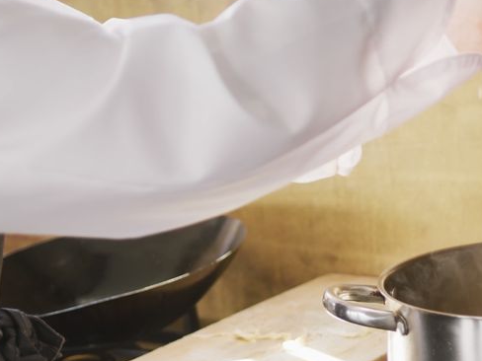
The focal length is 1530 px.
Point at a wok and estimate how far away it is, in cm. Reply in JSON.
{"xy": [118, 280], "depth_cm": 169.3}
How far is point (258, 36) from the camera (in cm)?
101.2
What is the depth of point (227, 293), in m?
1.78
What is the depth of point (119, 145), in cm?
98.4
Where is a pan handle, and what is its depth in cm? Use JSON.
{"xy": [361, 314], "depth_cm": 122.3}
